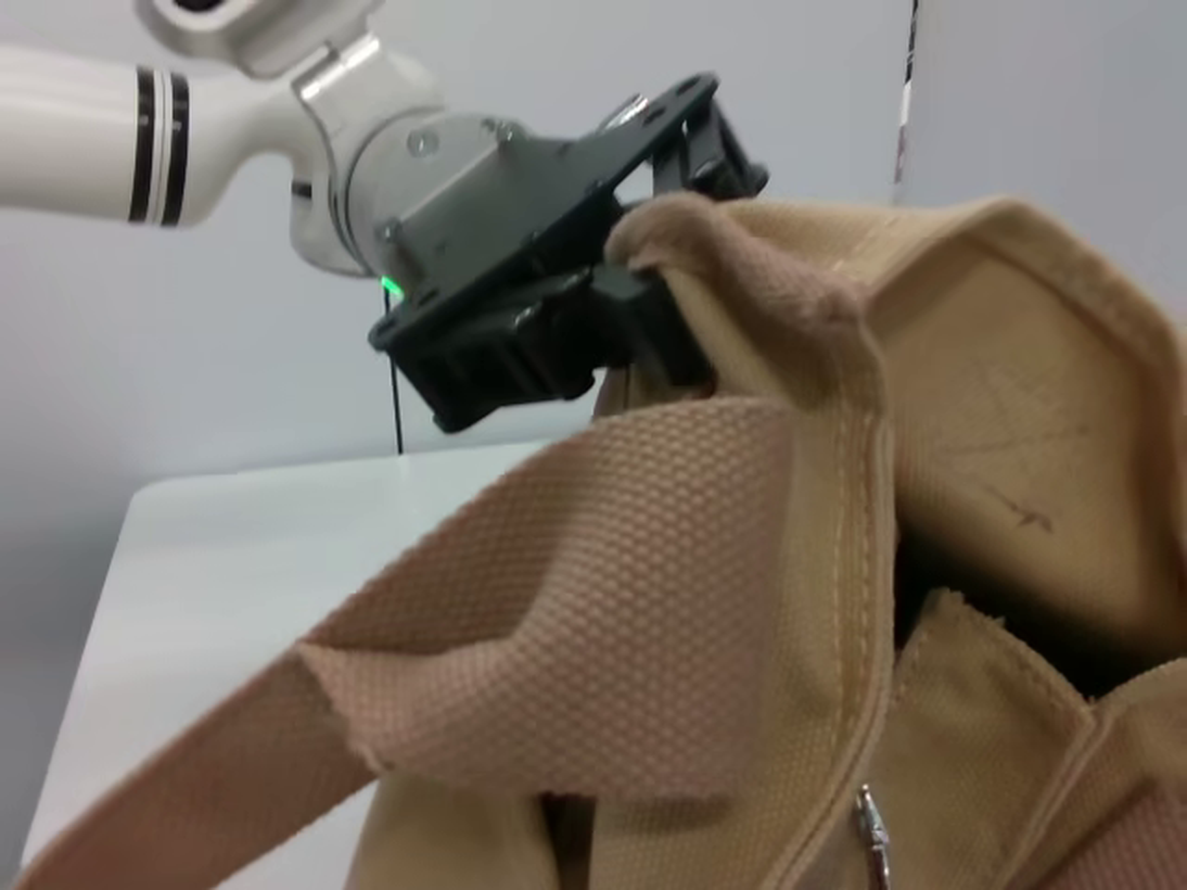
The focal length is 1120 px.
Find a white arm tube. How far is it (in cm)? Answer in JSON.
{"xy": [101, 139], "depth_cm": 41.2}
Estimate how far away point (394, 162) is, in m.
0.31
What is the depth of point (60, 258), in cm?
74.1
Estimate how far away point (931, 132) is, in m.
0.85
